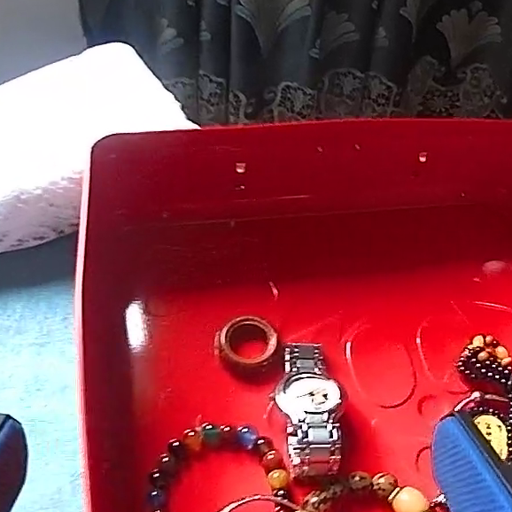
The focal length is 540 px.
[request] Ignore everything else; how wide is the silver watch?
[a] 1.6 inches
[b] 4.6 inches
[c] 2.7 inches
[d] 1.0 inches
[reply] d
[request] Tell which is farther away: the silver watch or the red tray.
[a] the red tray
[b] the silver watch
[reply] a
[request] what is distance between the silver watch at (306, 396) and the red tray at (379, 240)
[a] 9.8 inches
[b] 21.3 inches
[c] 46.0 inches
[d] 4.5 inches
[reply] d
